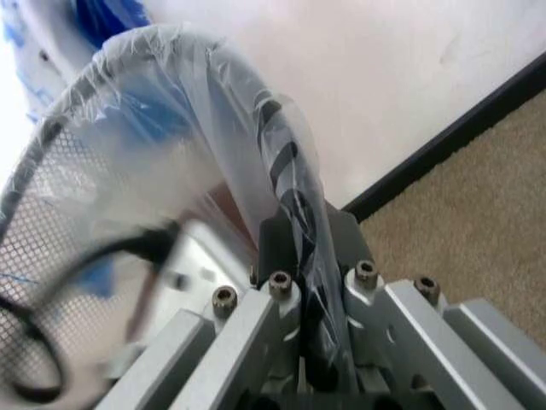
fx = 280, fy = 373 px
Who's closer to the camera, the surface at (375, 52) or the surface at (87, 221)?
The surface at (87, 221).

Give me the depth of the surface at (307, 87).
Around 396 mm.

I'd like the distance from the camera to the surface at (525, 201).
About 403 mm from the camera.

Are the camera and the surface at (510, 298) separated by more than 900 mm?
no

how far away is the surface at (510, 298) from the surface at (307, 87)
About 354 mm, straight-line.

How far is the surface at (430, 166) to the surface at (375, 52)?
Estimated: 209 mm.

